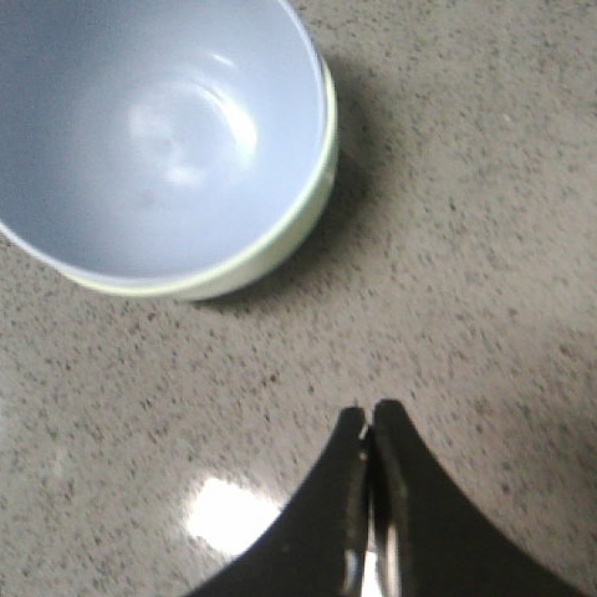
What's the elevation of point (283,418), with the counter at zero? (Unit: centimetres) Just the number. 0.0
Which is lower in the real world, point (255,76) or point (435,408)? point (435,408)
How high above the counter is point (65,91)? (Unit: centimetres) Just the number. 6.2
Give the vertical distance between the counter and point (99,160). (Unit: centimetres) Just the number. 4.0
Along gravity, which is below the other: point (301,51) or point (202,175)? point (202,175)
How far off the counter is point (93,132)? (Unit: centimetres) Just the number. 4.6
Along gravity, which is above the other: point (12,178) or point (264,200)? point (12,178)
